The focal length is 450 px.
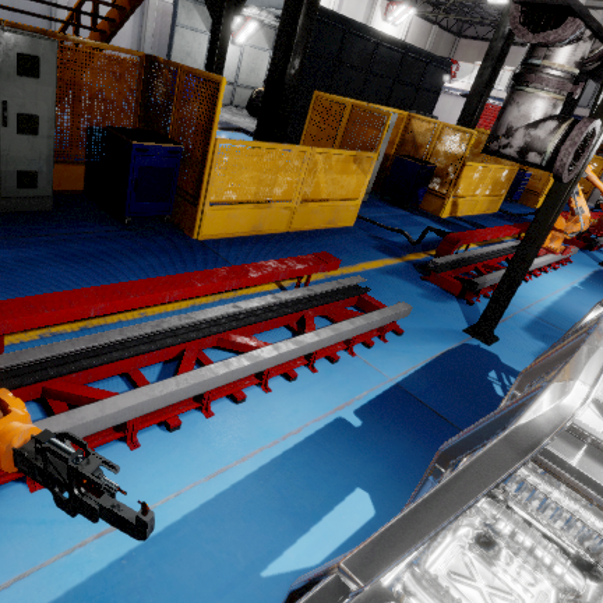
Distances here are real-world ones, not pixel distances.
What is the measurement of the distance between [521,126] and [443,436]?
118 inches

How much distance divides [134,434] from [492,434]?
2263mm

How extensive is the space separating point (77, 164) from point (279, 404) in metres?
5.24

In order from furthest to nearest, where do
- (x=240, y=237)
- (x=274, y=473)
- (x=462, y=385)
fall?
(x=240, y=237)
(x=462, y=385)
(x=274, y=473)

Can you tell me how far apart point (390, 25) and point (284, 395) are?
113 ft

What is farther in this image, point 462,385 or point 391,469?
point 462,385

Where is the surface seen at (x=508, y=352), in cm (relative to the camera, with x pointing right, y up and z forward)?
(262, -64, 614)

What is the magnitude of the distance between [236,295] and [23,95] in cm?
358

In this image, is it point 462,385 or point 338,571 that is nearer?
point 338,571

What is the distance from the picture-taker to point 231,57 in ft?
69.4

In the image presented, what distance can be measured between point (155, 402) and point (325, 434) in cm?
146

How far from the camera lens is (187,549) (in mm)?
2559

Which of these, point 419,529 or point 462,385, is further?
point 462,385

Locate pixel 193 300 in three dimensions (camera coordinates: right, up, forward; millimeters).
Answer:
(-1244, 13, 4954)

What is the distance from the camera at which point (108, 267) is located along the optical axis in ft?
16.6

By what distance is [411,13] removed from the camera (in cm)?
3075

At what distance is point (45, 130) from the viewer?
17.6ft

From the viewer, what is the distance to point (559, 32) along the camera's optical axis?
12.6 ft

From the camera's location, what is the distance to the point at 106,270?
196 inches

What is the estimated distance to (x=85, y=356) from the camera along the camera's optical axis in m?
3.27

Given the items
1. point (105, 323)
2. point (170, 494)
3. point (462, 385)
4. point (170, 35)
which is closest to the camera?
point (170, 494)

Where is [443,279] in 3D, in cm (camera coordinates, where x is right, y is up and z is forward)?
(220, 36, 741)

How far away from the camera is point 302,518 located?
118 inches
